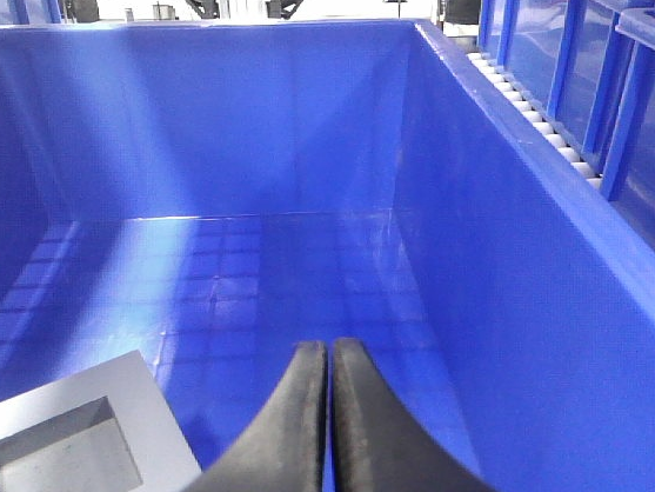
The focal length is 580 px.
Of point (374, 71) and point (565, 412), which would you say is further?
point (374, 71)

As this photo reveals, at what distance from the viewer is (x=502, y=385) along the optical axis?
0.271 metres

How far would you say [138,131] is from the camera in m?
0.479

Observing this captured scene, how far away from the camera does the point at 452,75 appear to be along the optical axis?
1.137 ft

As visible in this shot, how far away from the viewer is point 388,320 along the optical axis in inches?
15.97

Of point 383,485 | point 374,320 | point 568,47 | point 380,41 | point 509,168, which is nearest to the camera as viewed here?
point 383,485

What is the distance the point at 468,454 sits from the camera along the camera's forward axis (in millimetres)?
311

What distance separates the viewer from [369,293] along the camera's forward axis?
43.1 centimetres

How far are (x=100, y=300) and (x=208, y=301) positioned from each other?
0.080 meters

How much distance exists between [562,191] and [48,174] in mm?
425

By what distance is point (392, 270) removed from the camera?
0.455m

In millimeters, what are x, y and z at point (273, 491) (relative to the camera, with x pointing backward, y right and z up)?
(-67, -6, -28)

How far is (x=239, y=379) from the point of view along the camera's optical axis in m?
0.360

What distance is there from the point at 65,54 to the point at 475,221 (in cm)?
33.7

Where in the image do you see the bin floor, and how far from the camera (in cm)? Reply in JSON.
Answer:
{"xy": [303, 270], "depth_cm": 45.8}

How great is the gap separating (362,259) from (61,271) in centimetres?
23.8

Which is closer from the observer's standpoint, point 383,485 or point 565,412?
point 383,485

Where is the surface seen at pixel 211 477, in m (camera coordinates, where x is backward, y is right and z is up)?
(-0.071, -0.014, -0.028)
